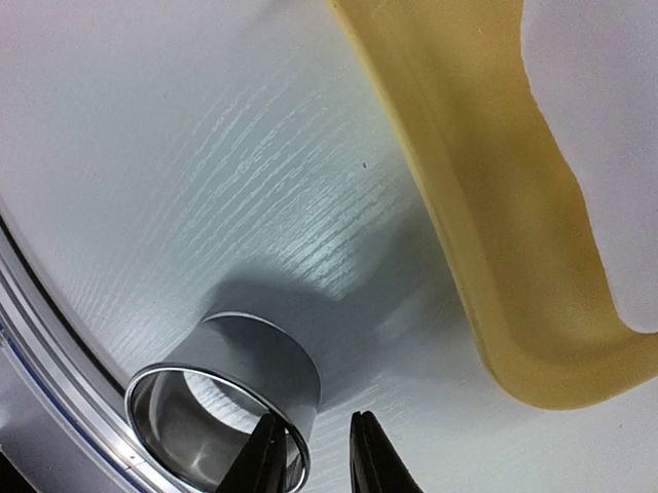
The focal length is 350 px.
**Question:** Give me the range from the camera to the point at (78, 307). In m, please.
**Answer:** About 0.147 m

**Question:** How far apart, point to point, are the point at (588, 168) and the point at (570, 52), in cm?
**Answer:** About 3.1 cm

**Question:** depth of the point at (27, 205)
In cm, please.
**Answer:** About 13.8 cm

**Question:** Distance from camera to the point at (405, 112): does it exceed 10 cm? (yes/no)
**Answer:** No

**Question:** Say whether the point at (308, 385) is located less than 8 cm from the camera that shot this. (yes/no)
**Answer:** No

